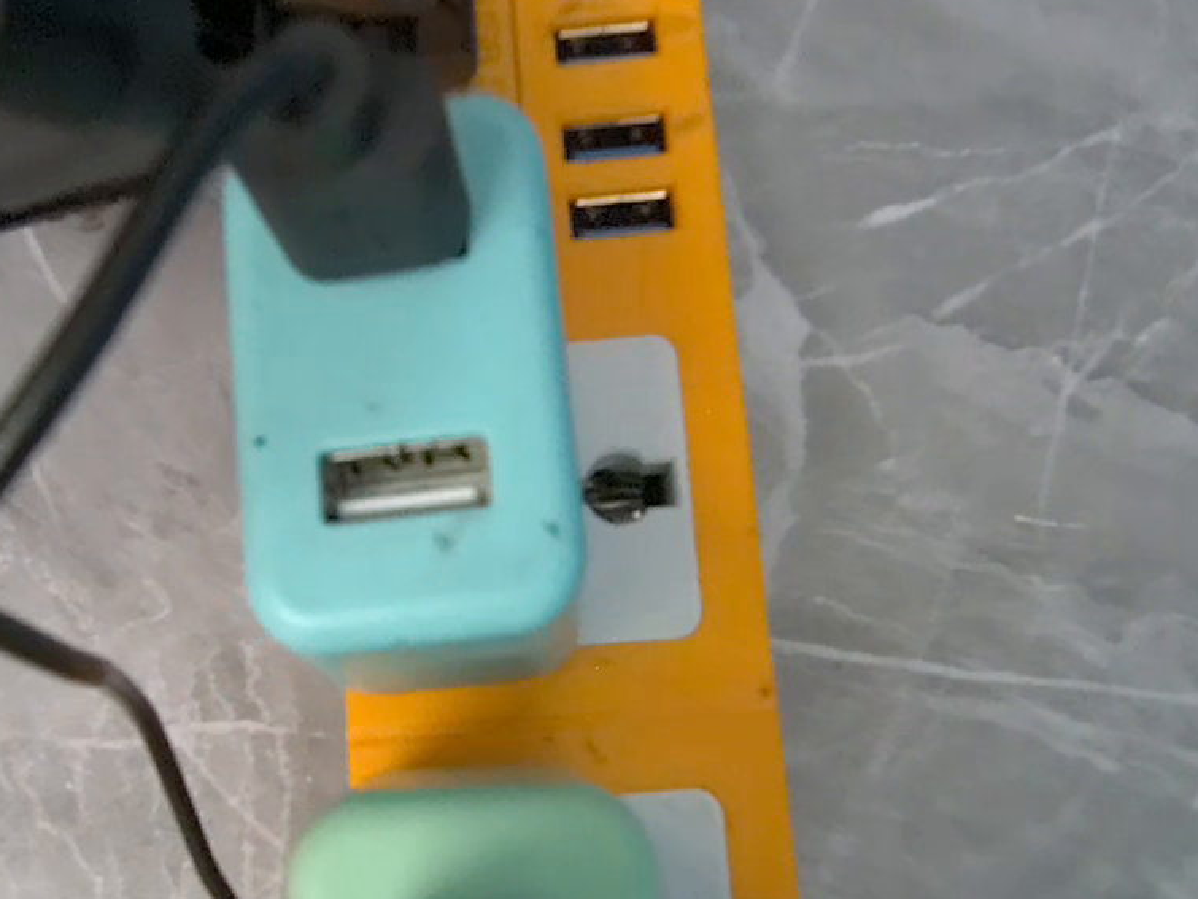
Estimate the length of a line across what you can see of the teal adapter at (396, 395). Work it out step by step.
True span ≈ 2.5 cm
Edges: (236, 410), (568, 380)
Apparent span = √((568 − 236)² + (410 − 380)²) = 333 px
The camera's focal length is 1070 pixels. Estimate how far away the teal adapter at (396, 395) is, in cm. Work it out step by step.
Depth = focal length × true span / apparent span = 1070 × 2.5 / 333 = 8.0 cm
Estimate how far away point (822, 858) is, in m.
0.148
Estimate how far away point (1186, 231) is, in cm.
15.8
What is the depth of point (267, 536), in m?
0.079
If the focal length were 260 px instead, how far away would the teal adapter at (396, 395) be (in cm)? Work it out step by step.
Depth = focal length × true span / apparent span = 260 × 2.5 / 333 = 2.0 cm
